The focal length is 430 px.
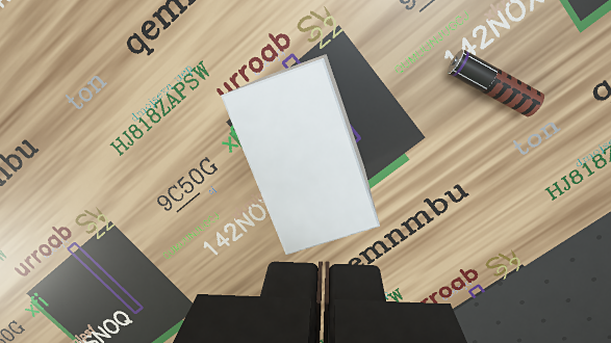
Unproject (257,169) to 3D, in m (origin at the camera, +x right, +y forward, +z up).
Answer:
(-0.018, 0.160, 0.001)

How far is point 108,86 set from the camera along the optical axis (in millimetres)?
245

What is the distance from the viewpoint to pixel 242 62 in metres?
0.236

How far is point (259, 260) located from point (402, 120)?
0.404 feet

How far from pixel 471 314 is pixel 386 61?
0.556 ft

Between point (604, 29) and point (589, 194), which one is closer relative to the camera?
point (604, 29)

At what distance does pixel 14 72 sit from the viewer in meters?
0.245

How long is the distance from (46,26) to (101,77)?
0.038 m

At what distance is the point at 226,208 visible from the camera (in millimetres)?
261

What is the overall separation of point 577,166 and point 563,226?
37 mm

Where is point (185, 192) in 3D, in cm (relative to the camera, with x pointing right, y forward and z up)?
(-7.2, 26.0, -1.3)

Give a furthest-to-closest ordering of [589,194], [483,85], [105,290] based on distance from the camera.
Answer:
[105,290] > [589,194] > [483,85]

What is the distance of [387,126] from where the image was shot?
0.792 ft

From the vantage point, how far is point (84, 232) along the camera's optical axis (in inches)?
10.69

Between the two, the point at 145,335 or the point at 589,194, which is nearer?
the point at 589,194

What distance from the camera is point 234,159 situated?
25.2 cm

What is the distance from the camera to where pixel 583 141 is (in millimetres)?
237

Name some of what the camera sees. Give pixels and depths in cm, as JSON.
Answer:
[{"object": "battery", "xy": [495, 83], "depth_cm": 21.8}, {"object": "box", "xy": [303, 155], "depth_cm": 15.7}]
